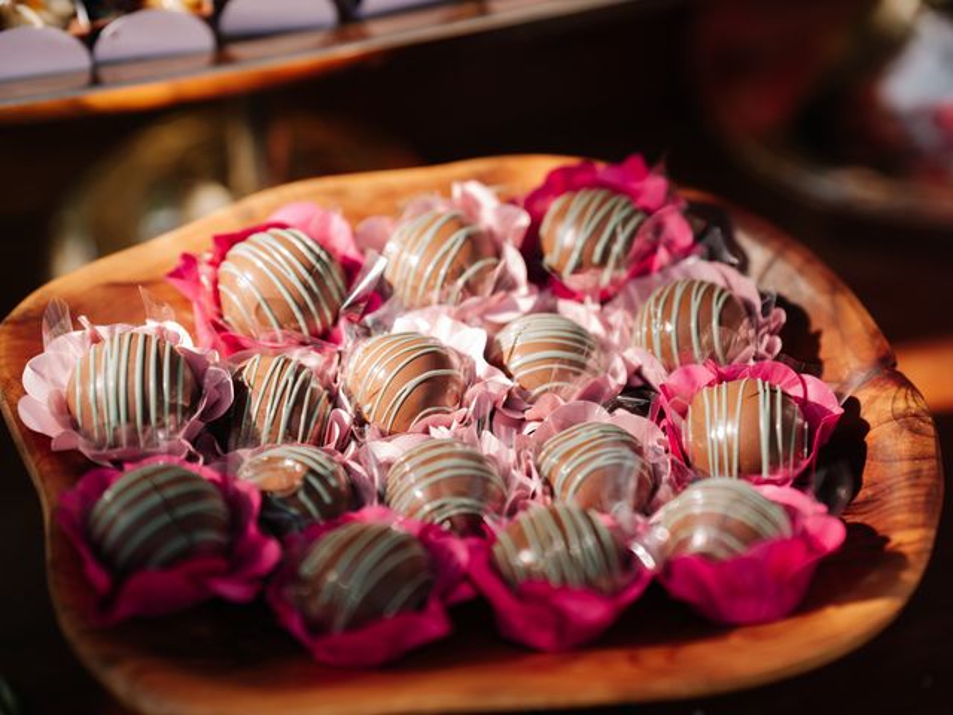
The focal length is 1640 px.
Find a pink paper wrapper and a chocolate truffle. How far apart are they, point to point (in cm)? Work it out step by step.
Pink paper wrapper: pixel (182, 574), depth ~ 37.4 cm
Chocolate truffle: pixel (719, 520), depth ~ 39.4 cm
Gap in the image plane ~ 12.6 cm
Depth gap = 39.4 - 37.4 = 2.0 cm
Distance = sqrt(gap in the image plane**2 + depth gap**2) = sqrt(12.6**2 + 2.0**2) = 12.8 cm
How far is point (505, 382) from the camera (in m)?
0.446
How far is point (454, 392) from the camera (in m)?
0.443
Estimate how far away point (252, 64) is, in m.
0.495
